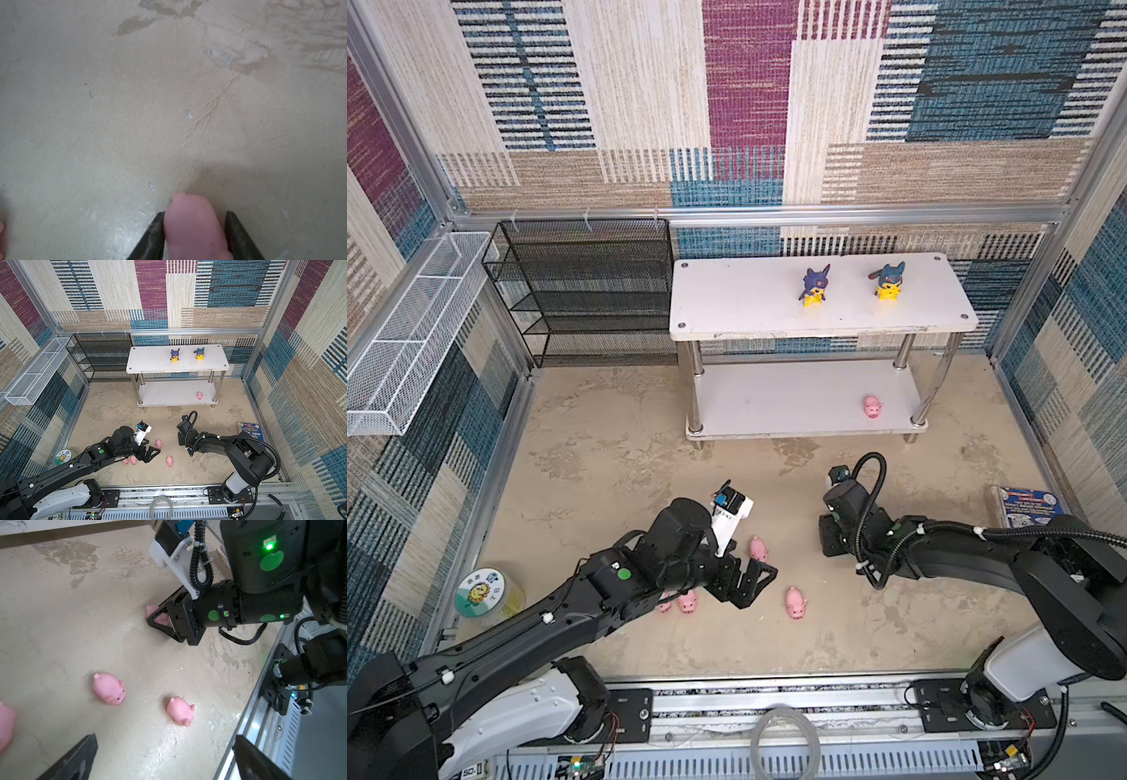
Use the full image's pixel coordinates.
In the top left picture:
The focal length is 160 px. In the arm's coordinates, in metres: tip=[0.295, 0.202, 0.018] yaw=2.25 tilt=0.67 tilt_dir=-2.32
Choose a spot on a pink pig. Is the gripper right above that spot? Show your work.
Pink pig: pixel (192, 233)
Going straight down, the gripper lands at: (193, 223)
Gap right in the image: about 0.001 m
Gap up in the image: about 0.001 m
Image right, in the arm's axes = (cos(yaw), sin(yaw)) = (cos(2.25), sin(2.25)) = (-0.628, 0.778)
Image up, in the arm's axes = (-sin(yaw), cos(yaw)) = (-0.778, -0.628)
Move = gap right * image right + gap up * image up = 0.001 * (-0.628, 0.778) + 0.001 * (-0.778, -0.628) = (-0.001, 0.000) m
Target = tip + move = (0.295, 0.202) + (-0.001, 0.000) = (0.294, 0.202) m
Distance to move = sqrt((-0.001)^2 + 0.000^2) = 0.001 m
Lined up (within 0.02 m)? 0.001 < 0.02, so yes
